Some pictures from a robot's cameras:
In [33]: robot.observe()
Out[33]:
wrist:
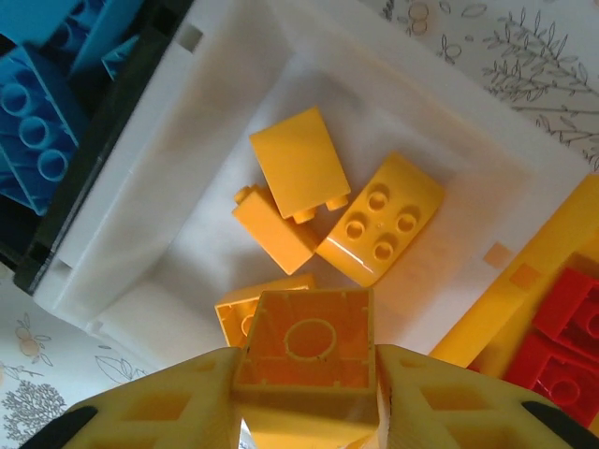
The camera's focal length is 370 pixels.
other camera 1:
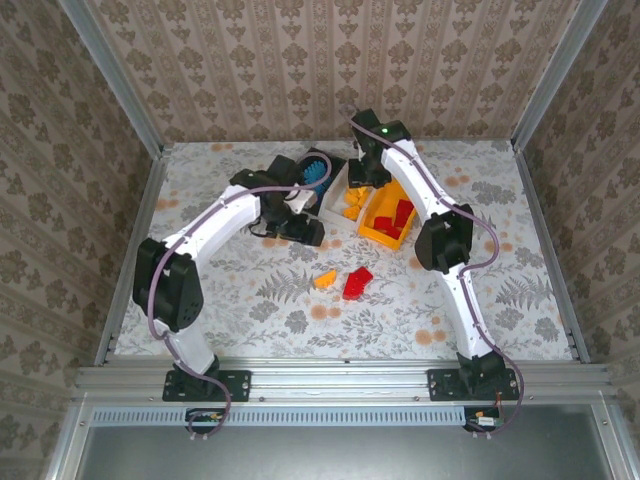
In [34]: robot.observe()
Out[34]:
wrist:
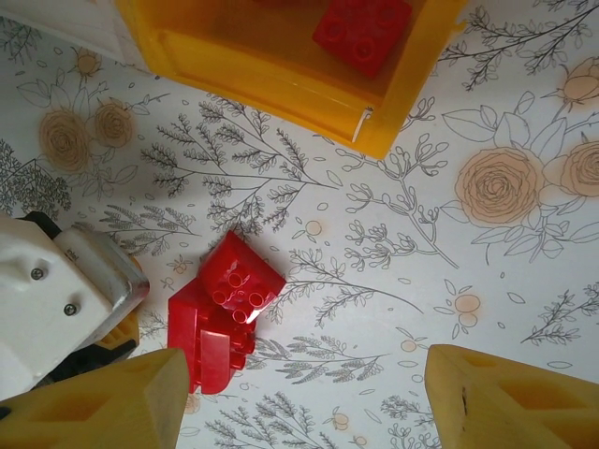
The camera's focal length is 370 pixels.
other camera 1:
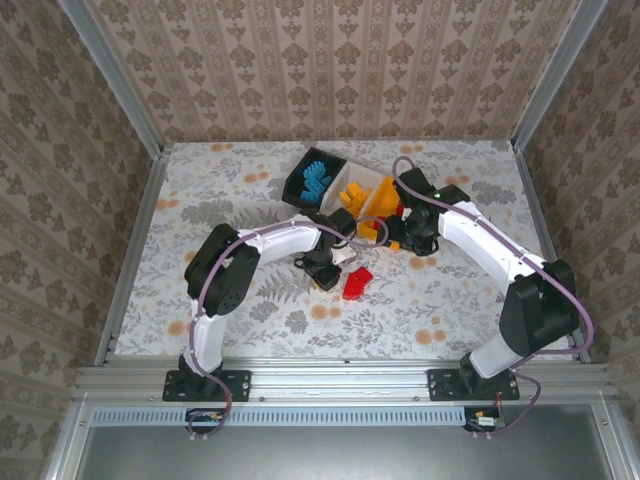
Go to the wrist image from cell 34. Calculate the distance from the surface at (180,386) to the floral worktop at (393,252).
140mm
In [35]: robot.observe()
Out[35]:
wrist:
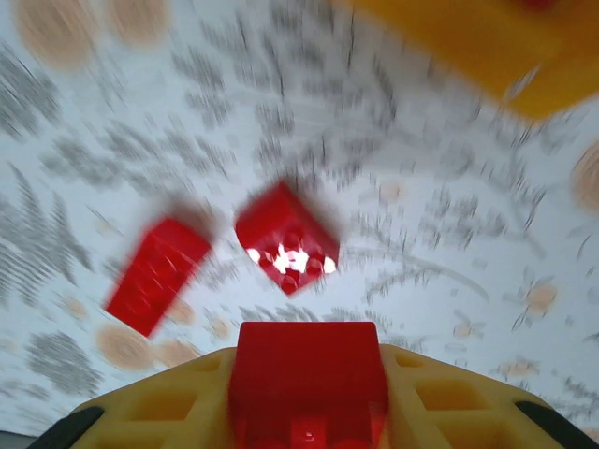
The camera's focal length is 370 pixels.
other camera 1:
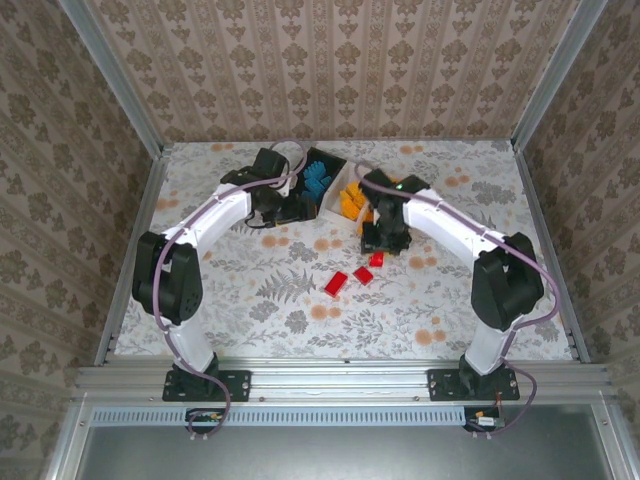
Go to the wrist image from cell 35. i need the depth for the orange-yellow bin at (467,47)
114mm
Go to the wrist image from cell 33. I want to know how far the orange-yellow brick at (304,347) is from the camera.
89mm
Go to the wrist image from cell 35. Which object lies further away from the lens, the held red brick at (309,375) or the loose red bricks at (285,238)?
the loose red bricks
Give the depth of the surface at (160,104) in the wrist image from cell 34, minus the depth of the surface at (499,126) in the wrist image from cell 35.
59mm
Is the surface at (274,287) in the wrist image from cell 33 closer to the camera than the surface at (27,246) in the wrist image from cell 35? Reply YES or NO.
YES
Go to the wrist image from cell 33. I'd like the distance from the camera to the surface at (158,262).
201mm
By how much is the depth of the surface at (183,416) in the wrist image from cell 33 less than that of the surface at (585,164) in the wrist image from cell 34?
107mm
